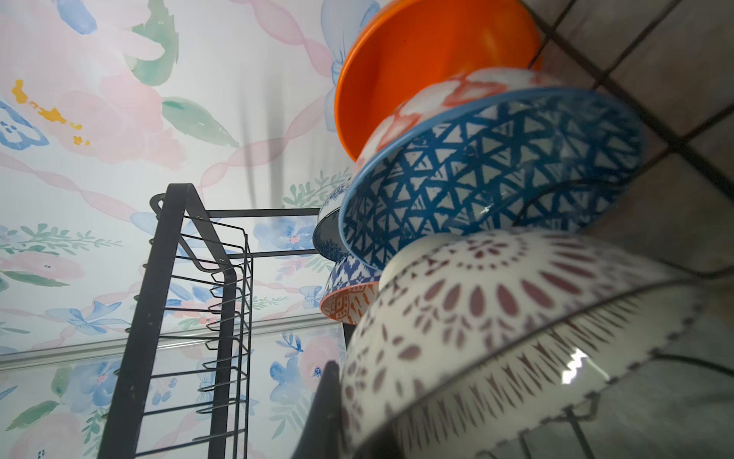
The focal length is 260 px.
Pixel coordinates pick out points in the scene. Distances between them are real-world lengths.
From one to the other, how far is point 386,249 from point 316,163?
274mm

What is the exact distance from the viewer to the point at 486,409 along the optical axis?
0.397 feet

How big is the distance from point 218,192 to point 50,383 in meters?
0.737

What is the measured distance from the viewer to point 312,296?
0.733 m

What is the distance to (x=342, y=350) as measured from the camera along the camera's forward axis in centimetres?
80.7

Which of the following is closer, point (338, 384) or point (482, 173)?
point (338, 384)

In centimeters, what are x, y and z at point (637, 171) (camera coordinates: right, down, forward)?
(10.2, -1.9, 9.0)

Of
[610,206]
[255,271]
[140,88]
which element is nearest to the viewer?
[610,206]

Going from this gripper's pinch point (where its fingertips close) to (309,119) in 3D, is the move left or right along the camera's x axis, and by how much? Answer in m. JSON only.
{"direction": "left", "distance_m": 0.049}

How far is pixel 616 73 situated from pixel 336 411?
147mm

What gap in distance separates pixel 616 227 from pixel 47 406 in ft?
3.520

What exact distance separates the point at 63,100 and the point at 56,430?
2.482 feet

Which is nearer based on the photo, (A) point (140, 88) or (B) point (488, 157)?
(B) point (488, 157)

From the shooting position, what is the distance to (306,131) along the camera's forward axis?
354mm

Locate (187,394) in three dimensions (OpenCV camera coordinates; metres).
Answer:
(-0.425, 0.407, 0.683)

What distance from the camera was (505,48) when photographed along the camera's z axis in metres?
0.130

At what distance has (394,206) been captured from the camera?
15.9cm

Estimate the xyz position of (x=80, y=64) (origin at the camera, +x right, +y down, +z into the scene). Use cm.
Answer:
(-27.0, -15.9, 26.0)

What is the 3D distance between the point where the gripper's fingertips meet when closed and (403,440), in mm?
42

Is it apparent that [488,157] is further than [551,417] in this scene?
Yes

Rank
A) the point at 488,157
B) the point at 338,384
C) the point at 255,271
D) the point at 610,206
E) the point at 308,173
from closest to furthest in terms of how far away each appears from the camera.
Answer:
the point at 338,384 < the point at 610,206 < the point at 488,157 < the point at 308,173 < the point at 255,271

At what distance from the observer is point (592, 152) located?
10.1cm

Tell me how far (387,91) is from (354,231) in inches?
3.58

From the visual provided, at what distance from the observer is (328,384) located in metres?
0.077

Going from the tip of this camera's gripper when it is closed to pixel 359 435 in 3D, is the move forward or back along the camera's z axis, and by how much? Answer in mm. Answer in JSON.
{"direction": "back", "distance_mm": 37}

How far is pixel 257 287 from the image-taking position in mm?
650

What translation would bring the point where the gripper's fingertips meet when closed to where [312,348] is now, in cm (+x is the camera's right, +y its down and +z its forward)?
(-10.7, 29.3, 70.3)
